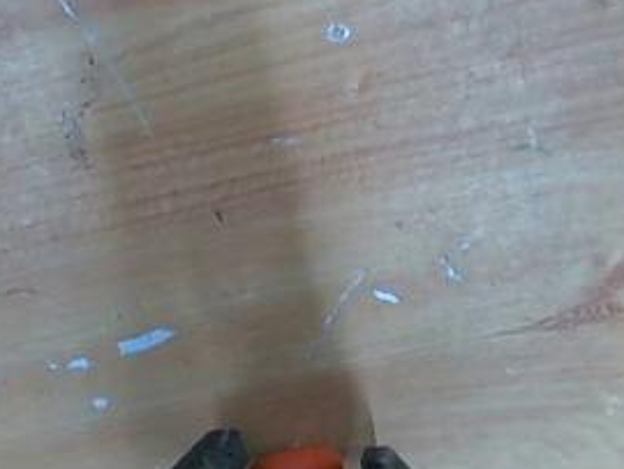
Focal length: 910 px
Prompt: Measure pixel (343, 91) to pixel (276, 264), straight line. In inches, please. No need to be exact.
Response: Approx. 1 in

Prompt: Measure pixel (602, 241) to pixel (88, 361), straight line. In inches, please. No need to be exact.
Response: Approx. 3 in

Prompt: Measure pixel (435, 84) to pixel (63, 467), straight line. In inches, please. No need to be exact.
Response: Approx. 3 in

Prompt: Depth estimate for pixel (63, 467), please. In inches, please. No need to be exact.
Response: Approx. 6 in

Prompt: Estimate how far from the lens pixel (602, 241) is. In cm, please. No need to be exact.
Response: Approx. 14 cm

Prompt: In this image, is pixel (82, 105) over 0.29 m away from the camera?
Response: No

